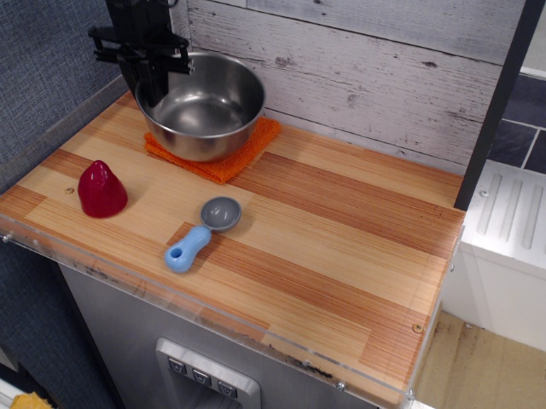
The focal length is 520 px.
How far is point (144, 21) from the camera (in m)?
0.446
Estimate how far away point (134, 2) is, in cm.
42.8
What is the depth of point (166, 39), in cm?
45.5
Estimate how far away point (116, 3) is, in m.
0.433
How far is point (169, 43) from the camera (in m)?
0.449
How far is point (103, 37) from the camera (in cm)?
46.8
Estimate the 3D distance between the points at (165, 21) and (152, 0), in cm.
2.8
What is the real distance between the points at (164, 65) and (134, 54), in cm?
3.3
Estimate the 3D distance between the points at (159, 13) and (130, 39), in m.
0.036
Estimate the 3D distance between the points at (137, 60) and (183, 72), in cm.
4.8
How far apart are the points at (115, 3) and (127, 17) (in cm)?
1.4
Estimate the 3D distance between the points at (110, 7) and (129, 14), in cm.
1.8
